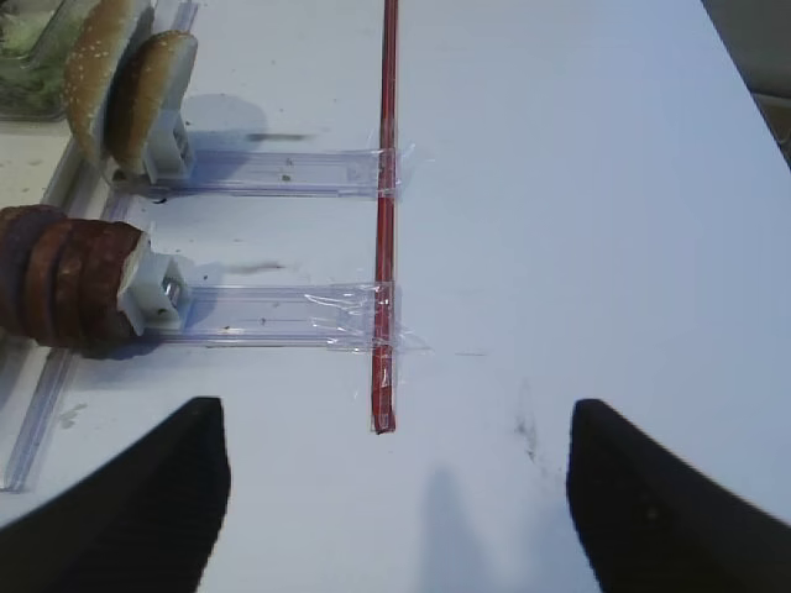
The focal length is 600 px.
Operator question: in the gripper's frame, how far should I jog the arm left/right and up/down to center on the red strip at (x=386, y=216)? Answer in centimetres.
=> left 0.6 centimeters; down 2.8 centimeters
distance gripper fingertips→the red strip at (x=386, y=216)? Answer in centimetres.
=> 26.4 centimeters
